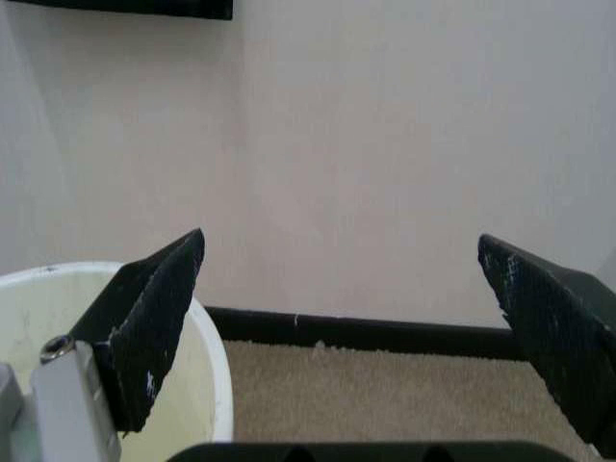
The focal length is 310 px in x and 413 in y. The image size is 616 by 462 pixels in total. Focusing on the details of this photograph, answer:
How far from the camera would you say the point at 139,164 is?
46.7 cm

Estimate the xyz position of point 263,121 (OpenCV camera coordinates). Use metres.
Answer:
(-0.059, -0.118, 0.438)

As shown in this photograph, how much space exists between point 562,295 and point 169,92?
458mm

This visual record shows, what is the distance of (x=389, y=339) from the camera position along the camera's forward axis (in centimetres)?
57.0

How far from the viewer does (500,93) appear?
41.4 centimetres

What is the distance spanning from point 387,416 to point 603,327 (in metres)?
0.474

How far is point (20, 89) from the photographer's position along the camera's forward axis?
1.414 feet

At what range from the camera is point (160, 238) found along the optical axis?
0.514 m

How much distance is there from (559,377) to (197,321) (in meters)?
0.181

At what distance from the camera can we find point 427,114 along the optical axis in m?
0.427

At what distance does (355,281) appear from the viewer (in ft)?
1.746

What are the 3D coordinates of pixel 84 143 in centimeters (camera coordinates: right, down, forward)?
(-32.7, -10.0, 45.8)

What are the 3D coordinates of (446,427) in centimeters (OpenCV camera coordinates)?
(22.2, 22.8, 48.6)

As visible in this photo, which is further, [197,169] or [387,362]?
[387,362]

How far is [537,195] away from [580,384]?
0.488 m

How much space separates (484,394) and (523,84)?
376mm

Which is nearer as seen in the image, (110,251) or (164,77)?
(164,77)

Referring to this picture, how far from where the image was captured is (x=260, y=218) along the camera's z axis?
0.494m

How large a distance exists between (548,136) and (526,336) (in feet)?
1.486

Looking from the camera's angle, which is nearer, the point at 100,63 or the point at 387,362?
the point at 100,63

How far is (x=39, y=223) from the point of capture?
50.9cm
